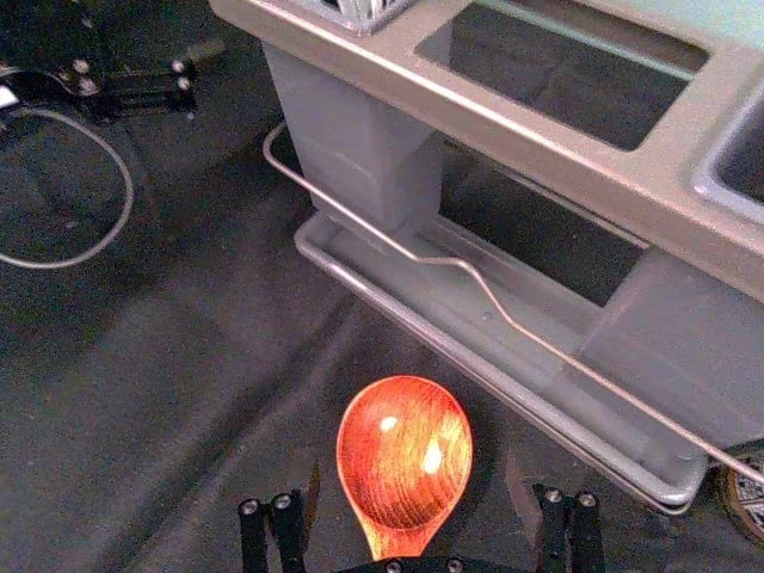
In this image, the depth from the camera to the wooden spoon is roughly 0.216 m.
